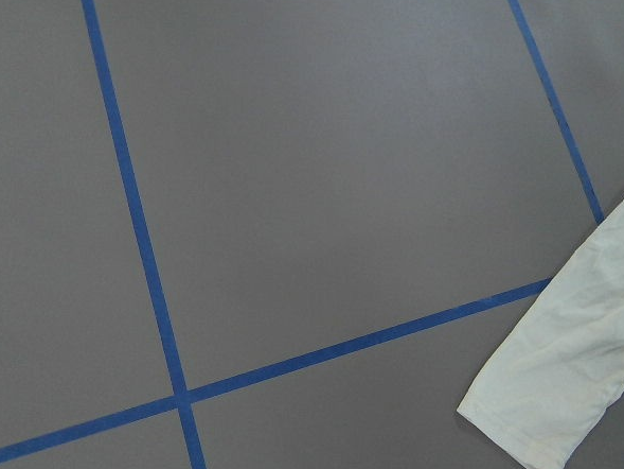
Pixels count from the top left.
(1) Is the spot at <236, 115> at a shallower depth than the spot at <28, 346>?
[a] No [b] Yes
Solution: [a]
